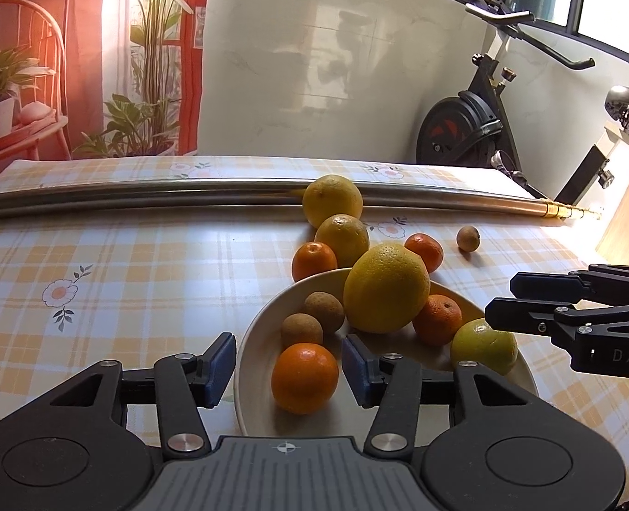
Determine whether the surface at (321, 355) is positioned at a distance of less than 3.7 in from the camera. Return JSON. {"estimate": false}
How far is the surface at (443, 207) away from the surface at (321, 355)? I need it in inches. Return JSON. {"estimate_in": 12.3}
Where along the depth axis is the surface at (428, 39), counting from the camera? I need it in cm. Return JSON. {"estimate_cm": 128.1}
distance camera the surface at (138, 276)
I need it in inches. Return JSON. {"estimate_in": 9.7}
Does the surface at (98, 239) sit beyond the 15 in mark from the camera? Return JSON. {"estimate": false}
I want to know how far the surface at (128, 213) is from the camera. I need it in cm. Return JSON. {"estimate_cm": 30.8}
